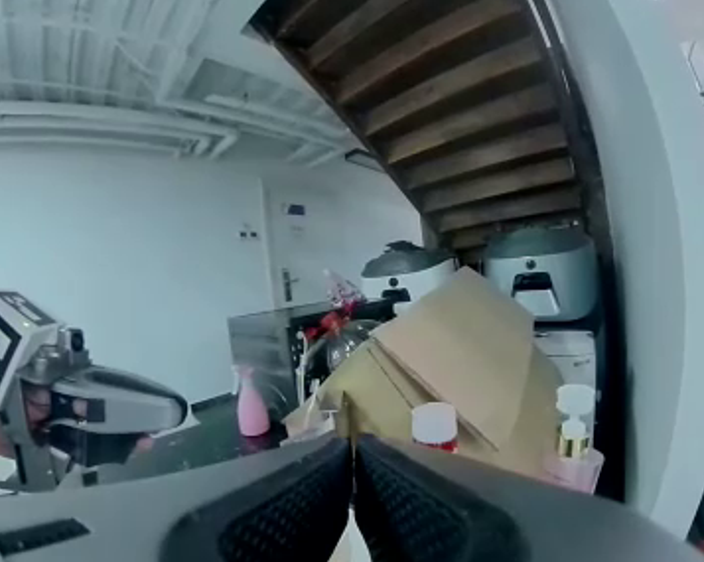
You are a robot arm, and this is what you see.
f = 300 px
Looking through the camera, the spot at pixel (373, 235) is about 3.9 meters away.
When the spot at pixel (261, 168) and the spot at pixel (551, 219) are compared by distance to the camera, the closer is the spot at pixel (551, 219).
The spot at pixel (129, 156) sits 2.0 meters from the camera.
